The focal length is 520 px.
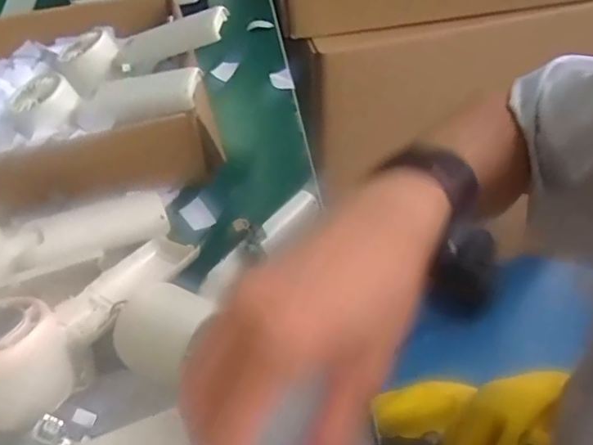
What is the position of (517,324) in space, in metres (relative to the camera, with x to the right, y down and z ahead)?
(0.183, 0.085, 0.437)

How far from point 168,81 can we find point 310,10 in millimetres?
443

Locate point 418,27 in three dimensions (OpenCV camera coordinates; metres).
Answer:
(0.167, -0.268, 0.718)

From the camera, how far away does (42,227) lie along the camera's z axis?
367mm

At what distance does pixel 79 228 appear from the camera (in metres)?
0.37

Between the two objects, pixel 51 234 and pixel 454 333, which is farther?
pixel 454 333

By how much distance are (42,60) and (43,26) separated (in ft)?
0.14

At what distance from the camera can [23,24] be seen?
49.1cm

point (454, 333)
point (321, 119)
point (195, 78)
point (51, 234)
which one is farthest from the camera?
point (321, 119)

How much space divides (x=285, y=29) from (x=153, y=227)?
39.9cm

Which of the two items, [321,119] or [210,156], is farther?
[321,119]

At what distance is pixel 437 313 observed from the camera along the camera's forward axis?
455 mm

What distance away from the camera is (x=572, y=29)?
0.81 m

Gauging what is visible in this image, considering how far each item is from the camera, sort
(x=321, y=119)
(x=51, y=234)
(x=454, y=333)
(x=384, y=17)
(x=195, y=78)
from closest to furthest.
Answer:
(x=51, y=234)
(x=195, y=78)
(x=454, y=333)
(x=321, y=119)
(x=384, y=17)

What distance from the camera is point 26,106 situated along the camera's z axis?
41.0 cm

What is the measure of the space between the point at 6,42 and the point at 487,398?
530 mm

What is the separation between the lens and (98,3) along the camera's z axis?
49.6cm

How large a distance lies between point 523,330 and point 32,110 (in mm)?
439

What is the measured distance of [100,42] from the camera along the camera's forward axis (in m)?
0.47

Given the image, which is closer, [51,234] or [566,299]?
[51,234]

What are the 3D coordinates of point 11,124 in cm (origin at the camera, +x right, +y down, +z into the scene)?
(-23.6, -8.1, 42.1)

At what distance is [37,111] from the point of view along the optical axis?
411 millimetres

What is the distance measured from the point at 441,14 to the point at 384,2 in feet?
0.26
